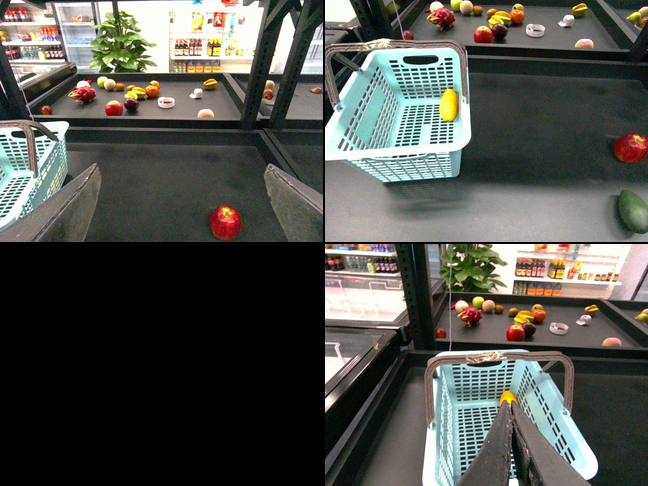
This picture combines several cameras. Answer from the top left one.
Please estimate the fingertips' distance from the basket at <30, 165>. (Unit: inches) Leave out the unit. 17.7
